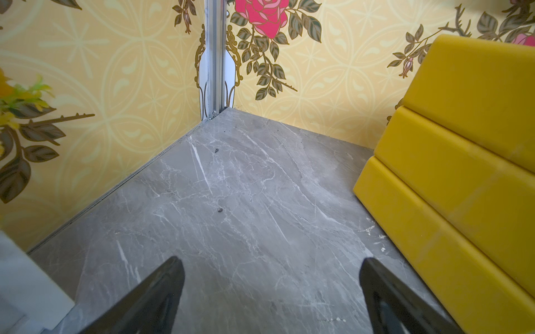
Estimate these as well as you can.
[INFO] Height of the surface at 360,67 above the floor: 15.7 centimetres
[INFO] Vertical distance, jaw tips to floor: 11.5 centimetres
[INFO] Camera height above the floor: 21.1 centimetres
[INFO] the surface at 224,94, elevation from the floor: 1.8 centimetres
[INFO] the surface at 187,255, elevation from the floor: 0.0 centimetres
